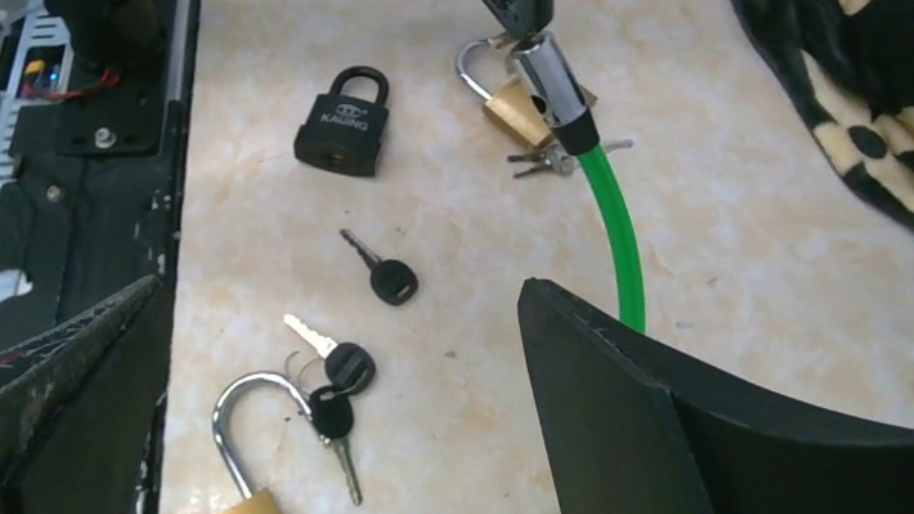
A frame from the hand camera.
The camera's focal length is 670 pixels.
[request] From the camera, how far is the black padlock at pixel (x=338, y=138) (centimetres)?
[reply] 43.5 cm
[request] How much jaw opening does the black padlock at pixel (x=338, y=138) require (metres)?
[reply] 0.051 m
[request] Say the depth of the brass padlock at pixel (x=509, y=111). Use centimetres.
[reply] 46.2 cm
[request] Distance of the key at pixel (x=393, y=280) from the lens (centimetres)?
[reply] 40.9 cm
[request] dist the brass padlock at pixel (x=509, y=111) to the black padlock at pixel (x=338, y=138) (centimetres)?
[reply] 12.3 cm
